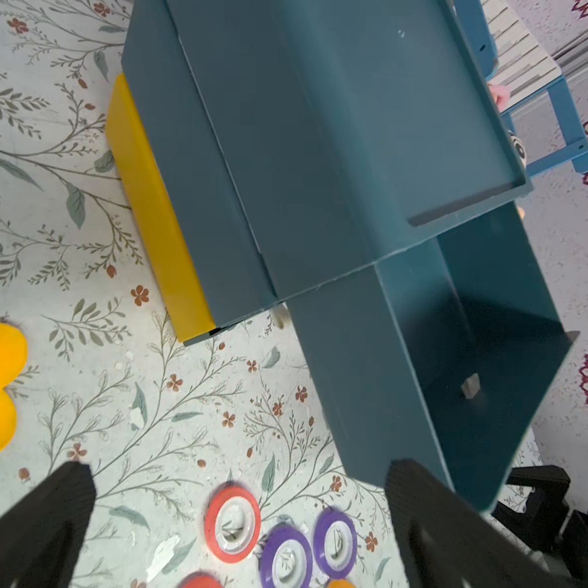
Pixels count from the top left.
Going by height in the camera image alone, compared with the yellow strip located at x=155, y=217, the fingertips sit lower.
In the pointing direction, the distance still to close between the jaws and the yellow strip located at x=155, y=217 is 19.7 cm.
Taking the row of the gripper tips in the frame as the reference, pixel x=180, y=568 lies below it.
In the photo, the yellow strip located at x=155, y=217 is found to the left of the gripper.
